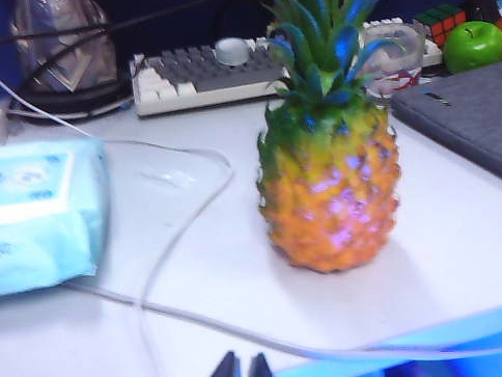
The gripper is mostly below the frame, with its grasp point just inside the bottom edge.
does the tool need to go right to center on the pineapple Answer: Yes.
Robot, how far forward along the tool axis is the pineapple from your fingertips? Answer: 0.192 meters.
